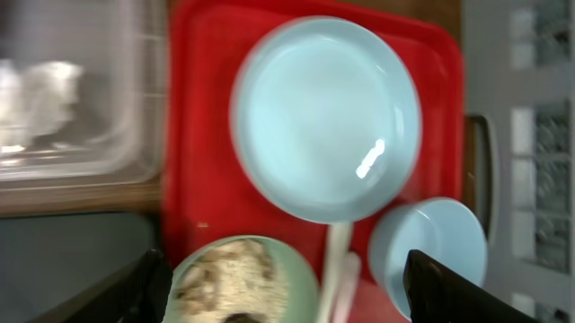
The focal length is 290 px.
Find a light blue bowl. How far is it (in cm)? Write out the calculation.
Location: (434, 225)
Endpoints: (374, 277), (481, 226)
Apparent size = √((481 - 374)² + (277 - 226)²) = 119 px
Physical size ≈ 11.8 cm
Depth = focal length · physical size / apparent size = 290 · 11.8 / 119 = 28.8 cm
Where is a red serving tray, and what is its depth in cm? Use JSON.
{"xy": [216, 207], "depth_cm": 25.1}
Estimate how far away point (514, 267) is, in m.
0.295
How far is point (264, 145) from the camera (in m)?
0.261
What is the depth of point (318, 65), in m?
0.275
